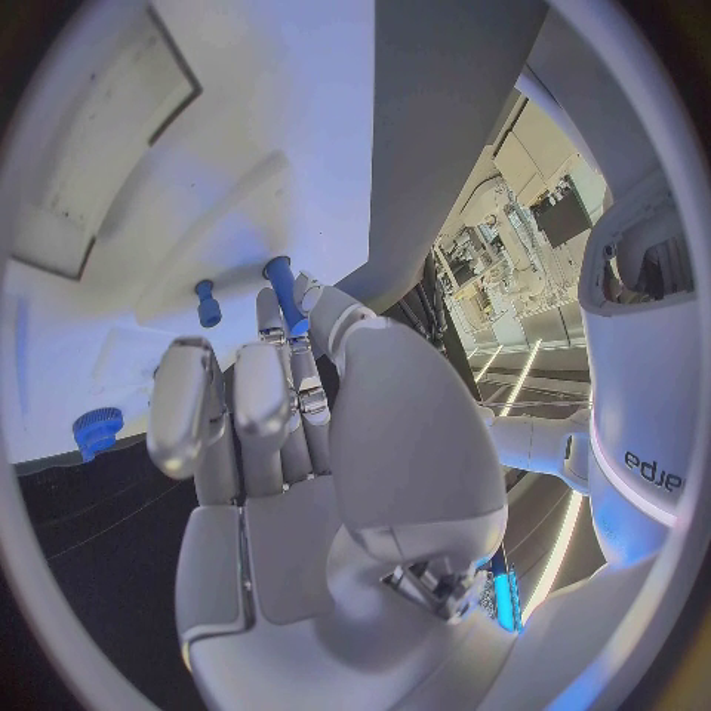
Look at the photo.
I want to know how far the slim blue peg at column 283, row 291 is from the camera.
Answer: 12.3 cm, roughly.
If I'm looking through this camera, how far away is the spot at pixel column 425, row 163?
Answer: Estimated at 13.2 cm.
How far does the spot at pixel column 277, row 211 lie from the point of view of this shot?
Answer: 9.7 cm or so.
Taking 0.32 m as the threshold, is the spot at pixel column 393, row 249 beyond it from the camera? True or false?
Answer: False.
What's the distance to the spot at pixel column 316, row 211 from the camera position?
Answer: Somewhere near 11.6 cm.
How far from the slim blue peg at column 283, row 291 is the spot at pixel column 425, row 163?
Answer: Looks like 14.4 cm.
